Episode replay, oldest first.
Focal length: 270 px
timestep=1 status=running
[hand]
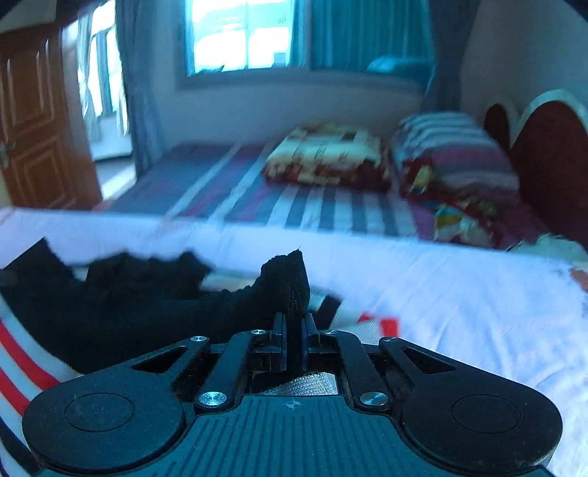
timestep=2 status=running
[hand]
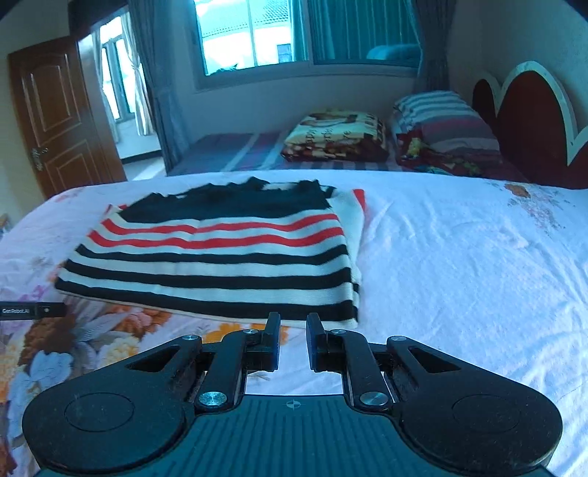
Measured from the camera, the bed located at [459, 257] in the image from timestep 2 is 0.307 m away.
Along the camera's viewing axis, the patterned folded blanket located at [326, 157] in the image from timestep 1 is 0.971 m out.
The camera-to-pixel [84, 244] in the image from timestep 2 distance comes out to 0.365 m.
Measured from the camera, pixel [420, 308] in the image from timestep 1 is 0.211 m away.
